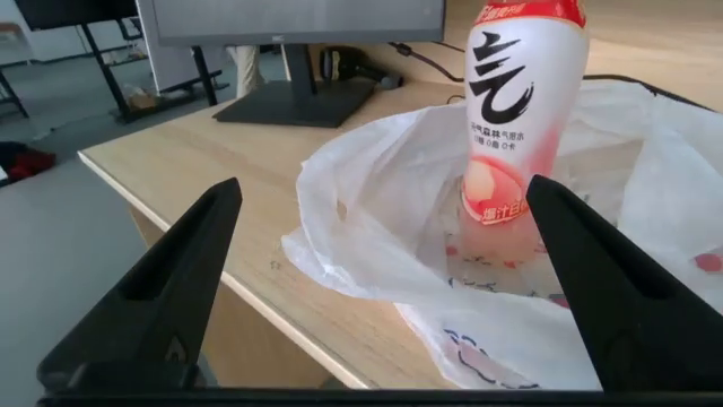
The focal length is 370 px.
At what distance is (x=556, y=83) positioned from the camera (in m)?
0.197

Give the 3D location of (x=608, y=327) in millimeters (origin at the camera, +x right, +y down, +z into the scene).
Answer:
(55, 27, 82)

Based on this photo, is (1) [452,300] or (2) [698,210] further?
(2) [698,210]

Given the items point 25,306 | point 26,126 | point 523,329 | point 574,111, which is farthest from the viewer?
point 26,126

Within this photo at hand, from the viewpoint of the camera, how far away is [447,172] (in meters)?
0.349

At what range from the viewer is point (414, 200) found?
12.58 inches

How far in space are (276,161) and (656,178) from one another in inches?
14.95

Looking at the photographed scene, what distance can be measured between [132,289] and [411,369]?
0.589 ft

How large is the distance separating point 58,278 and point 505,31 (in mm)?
2068

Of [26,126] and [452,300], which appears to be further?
[26,126]

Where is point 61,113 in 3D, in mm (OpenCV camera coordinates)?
(-2846, -856, 3492)

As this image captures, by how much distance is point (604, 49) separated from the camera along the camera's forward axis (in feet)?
1.548

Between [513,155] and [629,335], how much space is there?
0.166m

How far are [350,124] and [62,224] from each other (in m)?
2.168

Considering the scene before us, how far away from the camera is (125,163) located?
0.505 metres

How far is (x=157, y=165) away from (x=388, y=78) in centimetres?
38.7

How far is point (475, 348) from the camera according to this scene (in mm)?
196

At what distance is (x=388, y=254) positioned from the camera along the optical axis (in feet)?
0.753

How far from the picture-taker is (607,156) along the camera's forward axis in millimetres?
312

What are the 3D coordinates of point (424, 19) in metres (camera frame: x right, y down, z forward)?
(0.081, -0.234, 0.469)

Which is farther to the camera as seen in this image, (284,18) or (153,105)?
(153,105)

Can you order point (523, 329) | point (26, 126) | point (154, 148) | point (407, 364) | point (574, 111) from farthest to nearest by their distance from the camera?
1. point (26, 126)
2. point (154, 148)
3. point (574, 111)
4. point (407, 364)
5. point (523, 329)

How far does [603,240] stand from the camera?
0.088m
